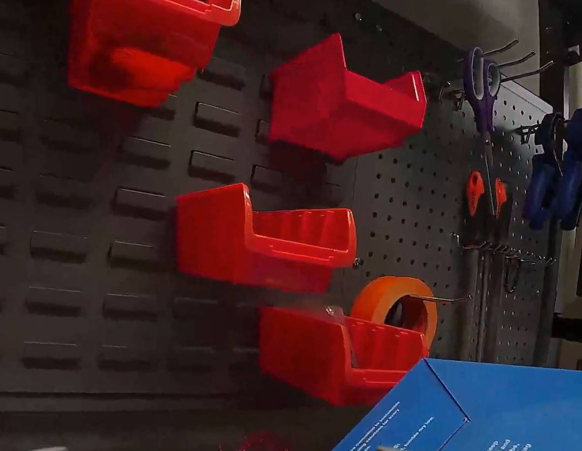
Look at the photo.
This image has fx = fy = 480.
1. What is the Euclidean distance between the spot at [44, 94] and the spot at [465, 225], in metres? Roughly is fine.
My estimate is 0.58 m.
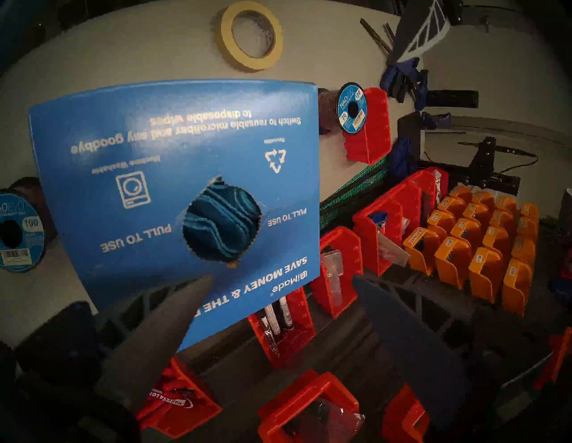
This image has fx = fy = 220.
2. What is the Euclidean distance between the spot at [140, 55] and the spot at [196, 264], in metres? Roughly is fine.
My estimate is 0.31 m.
